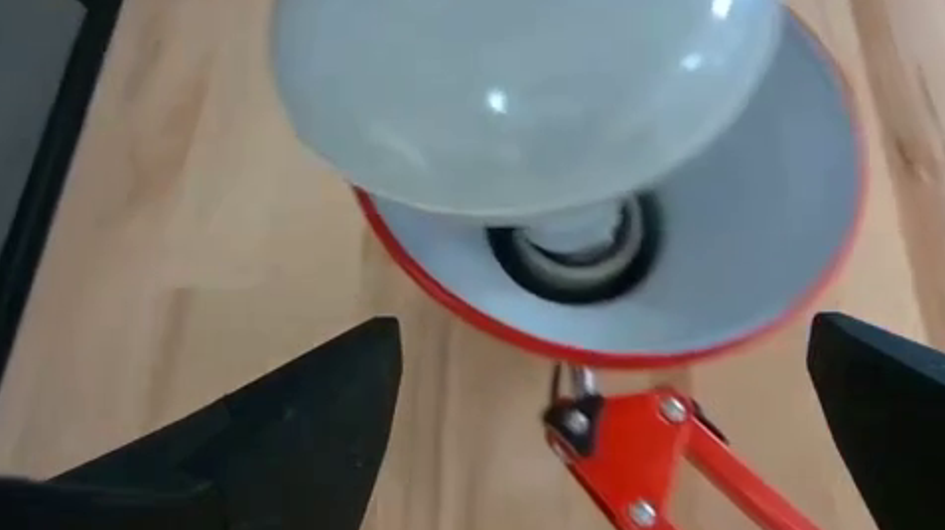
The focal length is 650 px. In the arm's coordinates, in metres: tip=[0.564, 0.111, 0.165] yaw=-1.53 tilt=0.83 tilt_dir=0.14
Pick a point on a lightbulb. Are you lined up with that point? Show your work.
Lightbulb: pixel (523, 44)
Where the gripper would land if lowered vertically: (633, 435)
Offset right in the image ≈ -0.014 m
Offset up in the image ≈ 0.044 m
Image right, in the arm's axes = (cos(yaw), sin(yaw)) = (cos(-1.53), sin(-1.53)) = (0.041, -0.999)
Image up, in the arm's axes = (-sin(yaw), cos(yaw)) = (0.999, 0.041)
Move = offset right × image right + offset up × image up = -0.014 × (0.041, -0.999) + 0.044 × (0.999, 0.041) = (0.043, 0.016) m
Target = tip + move = (0.564, 0.111) + (0.043, 0.016) = (0.607, 0.127) m
Distance to move = √(0.043² + 0.016²) = 0.046 m
Lined up (within 0.02 m)? 0.046 ≥ 0.02, so no
